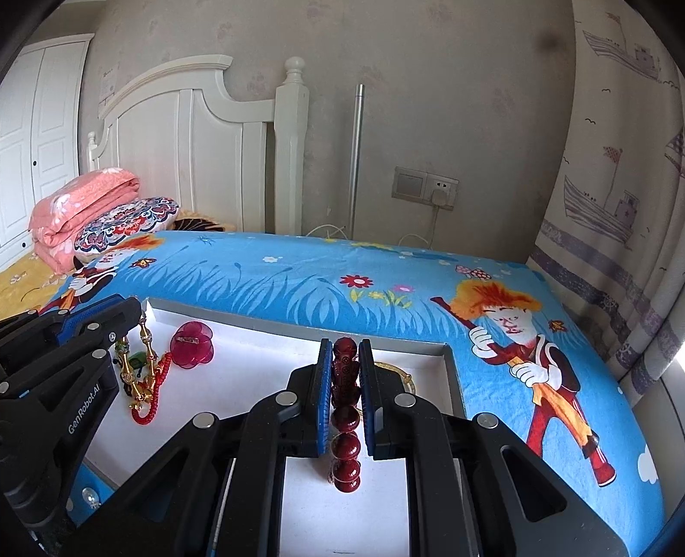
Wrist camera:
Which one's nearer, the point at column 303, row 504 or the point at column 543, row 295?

The point at column 303, row 504 sits closer.

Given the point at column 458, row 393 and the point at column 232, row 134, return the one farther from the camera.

The point at column 232, row 134, I'd say.

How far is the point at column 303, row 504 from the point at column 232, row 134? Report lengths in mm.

~894 mm

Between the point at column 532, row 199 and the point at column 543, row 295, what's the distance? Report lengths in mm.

Estimated: 400 mm.

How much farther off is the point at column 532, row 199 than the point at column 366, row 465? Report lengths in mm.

447 mm behind.

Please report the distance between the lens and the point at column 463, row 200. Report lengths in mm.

Its depth is about 661 mm.

